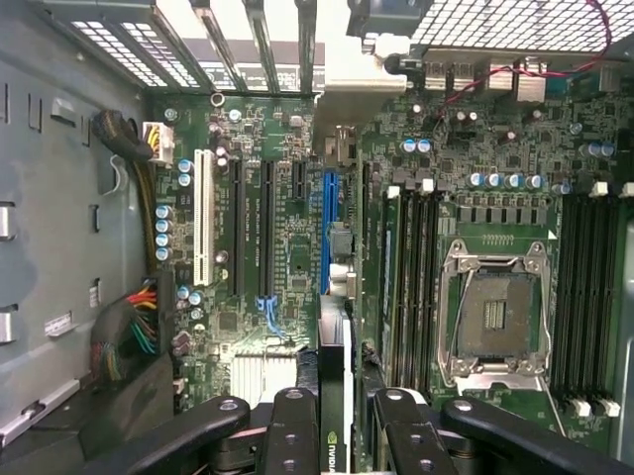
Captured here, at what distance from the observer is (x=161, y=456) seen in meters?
0.078

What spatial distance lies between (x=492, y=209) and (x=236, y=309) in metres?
0.183

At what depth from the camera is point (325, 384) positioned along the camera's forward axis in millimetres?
124

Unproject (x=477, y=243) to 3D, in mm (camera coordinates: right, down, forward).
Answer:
(110, 1, 264)

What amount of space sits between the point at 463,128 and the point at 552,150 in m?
0.064

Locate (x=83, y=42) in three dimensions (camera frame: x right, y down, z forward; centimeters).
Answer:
(-10.5, -9.0, 17.4)

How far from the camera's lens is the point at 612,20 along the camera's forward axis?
18.5cm

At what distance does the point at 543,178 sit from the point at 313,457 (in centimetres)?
25.6

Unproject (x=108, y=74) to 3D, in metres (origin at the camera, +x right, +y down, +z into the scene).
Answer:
(-0.111, -0.090, 0.207)

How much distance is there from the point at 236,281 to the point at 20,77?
15.5 cm

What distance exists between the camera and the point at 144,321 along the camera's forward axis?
0.234 meters

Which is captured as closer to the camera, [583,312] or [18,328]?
[18,328]

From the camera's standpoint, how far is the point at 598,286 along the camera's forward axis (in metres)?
0.267

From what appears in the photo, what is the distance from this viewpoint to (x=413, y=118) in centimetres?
25.7

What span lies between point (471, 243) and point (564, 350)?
10.1 centimetres

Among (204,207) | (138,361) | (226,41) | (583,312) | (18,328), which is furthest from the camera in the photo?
(583,312)

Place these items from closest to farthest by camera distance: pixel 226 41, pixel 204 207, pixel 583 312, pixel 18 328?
pixel 18 328, pixel 226 41, pixel 204 207, pixel 583 312

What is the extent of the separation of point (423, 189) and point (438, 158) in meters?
0.033

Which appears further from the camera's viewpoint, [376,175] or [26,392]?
[376,175]

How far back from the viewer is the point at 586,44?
0.695 ft

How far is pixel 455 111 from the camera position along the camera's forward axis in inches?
10.07

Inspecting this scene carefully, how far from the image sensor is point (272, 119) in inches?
10.08

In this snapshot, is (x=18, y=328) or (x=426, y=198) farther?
(x=426, y=198)
